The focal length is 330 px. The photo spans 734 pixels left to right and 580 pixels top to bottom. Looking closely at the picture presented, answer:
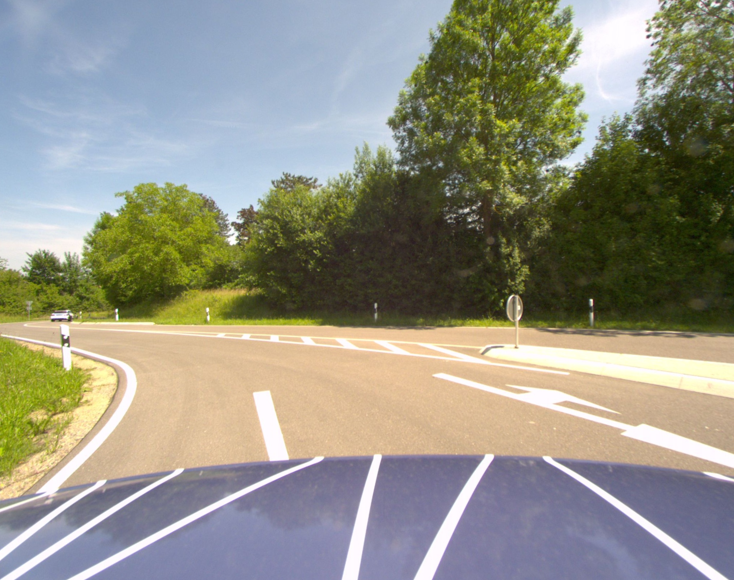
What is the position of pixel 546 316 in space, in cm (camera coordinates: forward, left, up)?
(1503, -835, -121)

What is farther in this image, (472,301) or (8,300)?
(8,300)

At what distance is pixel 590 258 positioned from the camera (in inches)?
549

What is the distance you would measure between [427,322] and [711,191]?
12117mm

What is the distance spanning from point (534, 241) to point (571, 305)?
130 inches

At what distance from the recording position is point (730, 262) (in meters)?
11.3

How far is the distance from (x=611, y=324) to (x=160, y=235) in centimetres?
3135

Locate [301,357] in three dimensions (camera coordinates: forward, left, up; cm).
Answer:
(853, 167, -173)

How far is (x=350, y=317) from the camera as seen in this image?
1988cm

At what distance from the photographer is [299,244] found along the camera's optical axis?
844 inches

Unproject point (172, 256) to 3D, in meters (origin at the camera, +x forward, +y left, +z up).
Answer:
(28.56, 16.38, 2.78)

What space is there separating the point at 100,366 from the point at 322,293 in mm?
13659

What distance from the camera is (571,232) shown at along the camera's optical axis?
15.0 m

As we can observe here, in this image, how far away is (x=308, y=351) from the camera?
951cm

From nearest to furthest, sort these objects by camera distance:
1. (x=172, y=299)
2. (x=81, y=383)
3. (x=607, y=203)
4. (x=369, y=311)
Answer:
(x=81, y=383) → (x=607, y=203) → (x=369, y=311) → (x=172, y=299)

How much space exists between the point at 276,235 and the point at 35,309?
5671 centimetres

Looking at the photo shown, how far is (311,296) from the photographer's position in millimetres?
21570

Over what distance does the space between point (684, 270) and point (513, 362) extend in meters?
10.8

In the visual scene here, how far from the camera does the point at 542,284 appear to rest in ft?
49.6

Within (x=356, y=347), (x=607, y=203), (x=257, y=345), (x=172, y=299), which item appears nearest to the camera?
(x=356, y=347)

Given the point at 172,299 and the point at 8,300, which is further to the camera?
the point at 8,300

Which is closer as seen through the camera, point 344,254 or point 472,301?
point 472,301

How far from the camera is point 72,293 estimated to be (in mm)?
63754
